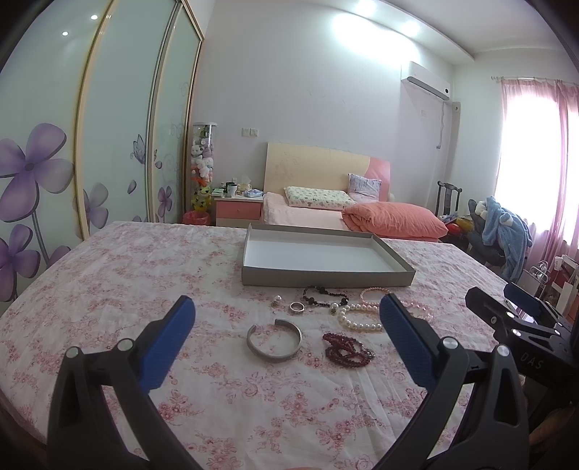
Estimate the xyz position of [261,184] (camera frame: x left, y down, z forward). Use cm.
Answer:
(30.0, -55.4, 237.0)

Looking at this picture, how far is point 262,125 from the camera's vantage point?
213.3 centimetres

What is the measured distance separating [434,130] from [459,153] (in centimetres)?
50.8

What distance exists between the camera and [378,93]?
2.133 m

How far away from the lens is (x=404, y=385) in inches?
7.27

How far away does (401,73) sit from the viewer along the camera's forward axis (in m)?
2.039

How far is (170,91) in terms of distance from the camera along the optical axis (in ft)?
4.483

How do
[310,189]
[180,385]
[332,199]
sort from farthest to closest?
1. [310,189]
2. [332,199]
3. [180,385]

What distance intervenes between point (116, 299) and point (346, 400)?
0.332 metres

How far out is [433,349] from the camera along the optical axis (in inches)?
2.42

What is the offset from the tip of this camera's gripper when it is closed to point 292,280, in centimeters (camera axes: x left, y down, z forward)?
(-0.6, 3.7, 21.9)

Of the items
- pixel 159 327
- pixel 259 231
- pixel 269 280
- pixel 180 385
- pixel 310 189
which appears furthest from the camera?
pixel 310 189

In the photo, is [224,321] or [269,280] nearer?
[224,321]

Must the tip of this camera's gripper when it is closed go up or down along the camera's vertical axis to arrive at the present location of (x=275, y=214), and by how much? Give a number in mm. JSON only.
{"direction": "up", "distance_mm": 203}

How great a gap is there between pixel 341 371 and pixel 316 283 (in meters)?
0.165

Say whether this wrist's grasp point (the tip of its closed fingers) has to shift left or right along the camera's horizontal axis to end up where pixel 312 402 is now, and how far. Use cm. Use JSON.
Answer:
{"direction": "right", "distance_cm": 2.3}

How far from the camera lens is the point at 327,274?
1.150 feet

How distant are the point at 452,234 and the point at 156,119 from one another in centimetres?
295.7

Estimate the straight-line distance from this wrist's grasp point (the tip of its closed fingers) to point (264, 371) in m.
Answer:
0.133

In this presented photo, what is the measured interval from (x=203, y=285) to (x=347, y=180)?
7.652 ft

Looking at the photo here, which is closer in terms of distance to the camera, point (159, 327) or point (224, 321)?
point (159, 327)

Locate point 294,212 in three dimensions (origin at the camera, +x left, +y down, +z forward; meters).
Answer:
(-0.044, -0.198, 1.849)

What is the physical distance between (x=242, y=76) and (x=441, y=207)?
112.75 inches

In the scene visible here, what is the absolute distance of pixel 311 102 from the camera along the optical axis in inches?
82.93

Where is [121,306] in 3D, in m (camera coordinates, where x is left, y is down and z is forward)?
(0.238, 0.101, 0.239)

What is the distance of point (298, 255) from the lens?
1.523ft

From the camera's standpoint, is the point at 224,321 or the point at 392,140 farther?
the point at 392,140
